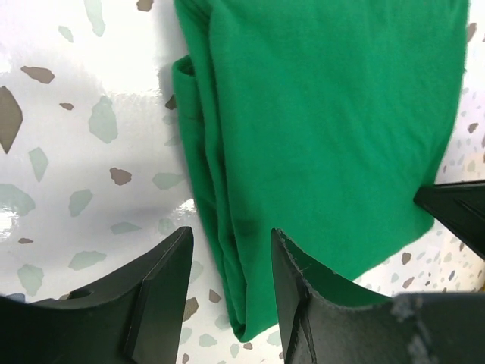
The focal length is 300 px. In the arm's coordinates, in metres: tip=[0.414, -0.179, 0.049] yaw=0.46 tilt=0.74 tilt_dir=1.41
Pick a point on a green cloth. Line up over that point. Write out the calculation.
Green cloth: pixel (317, 104)
Going straight down, the gripper lands at: (206, 212)
Error right in the image ≈ 0.065 m
Error up in the image ≈ 0.063 m
Image right, in the arm's axes = (cos(yaw), sin(yaw)) = (cos(0.46), sin(0.46)) = (0.896, 0.444)
Image up, in the arm's axes = (-sin(yaw), cos(yaw)) = (-0.444, 0.896)
Move = error right * image right + error up * image up = 0.065 * (0.896, 0.444) + 0.063 * (-0.444, 0.896) = (0.030, 0.085) m
Goal = tip + move = (0.414, -0.179) + (0.030, 0.085) = (0.444, -0.094) m
Distance to move = sqrt(0.030^2 + 0.085^2) = 0.090 m
Lined up before the move (within 0.02 m)? 0.090 >= 0.02, so no
